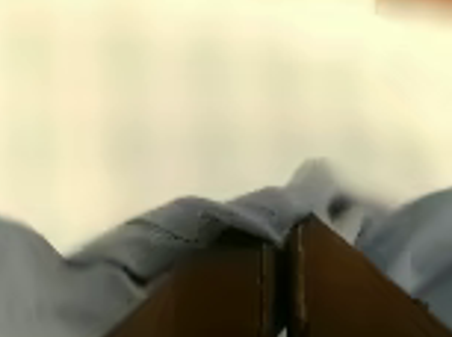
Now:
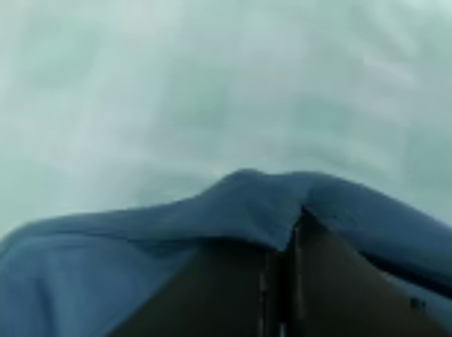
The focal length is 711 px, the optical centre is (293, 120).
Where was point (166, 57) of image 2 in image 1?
out of view
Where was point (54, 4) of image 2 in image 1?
out of view
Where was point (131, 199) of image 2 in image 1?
out of view
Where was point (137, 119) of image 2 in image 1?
out of view
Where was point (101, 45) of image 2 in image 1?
out of view
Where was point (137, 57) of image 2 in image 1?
out of view
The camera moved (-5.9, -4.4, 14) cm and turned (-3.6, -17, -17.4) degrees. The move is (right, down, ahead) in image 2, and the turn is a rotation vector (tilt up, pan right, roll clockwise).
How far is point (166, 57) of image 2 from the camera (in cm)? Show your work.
Same point in image 1: out of view, so can't triangulate
Depth: about 40.0 cm
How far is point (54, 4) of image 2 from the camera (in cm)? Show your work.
Same point in image 1: out of view, so can't triangulate
Depth: about 38.5 cm
